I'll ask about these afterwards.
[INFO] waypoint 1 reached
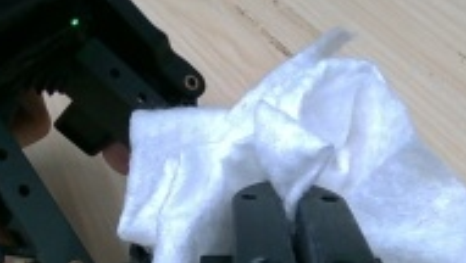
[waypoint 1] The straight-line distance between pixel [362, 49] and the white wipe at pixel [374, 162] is 20.1 centimetres.
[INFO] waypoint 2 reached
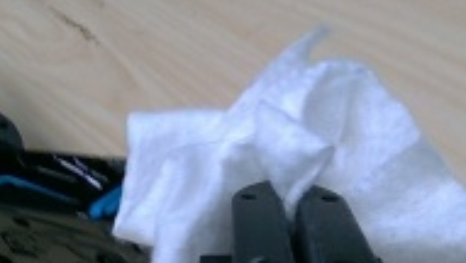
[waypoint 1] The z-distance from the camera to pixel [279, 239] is 8.0 centimetres.
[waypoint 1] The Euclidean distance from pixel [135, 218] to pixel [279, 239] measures 4.4 centimetres.
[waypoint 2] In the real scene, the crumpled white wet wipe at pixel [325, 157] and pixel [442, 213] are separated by 3.0 centimetres, point to point.
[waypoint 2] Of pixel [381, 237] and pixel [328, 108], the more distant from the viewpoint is pixel [328, 108].
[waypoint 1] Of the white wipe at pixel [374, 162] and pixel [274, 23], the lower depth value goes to the white wipe at pixel [374, 162].
